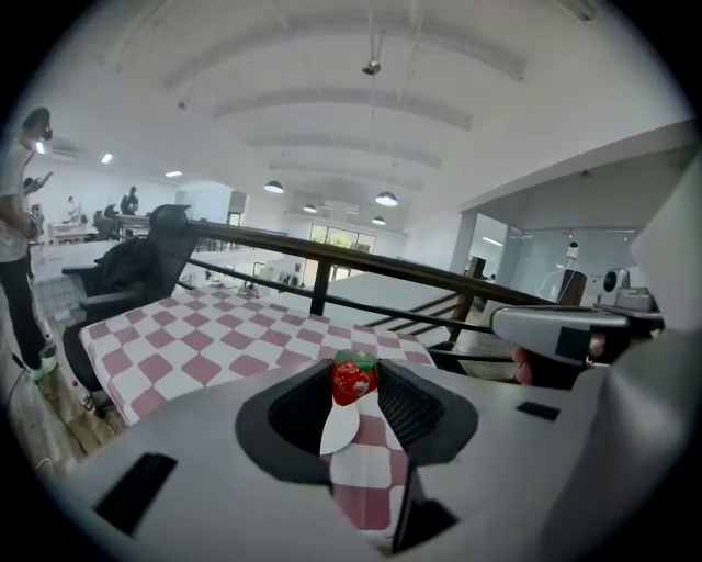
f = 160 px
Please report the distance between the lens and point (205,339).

Looks like 14 inches.

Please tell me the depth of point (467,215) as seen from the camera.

Depth: 113 inches.

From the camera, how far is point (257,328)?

About 18 inches from the camera.

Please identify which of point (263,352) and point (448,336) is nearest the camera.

Point (263,352) is closer to the camera.

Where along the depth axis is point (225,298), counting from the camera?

Estimated at 23 inches.

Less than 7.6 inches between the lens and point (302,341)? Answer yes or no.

No

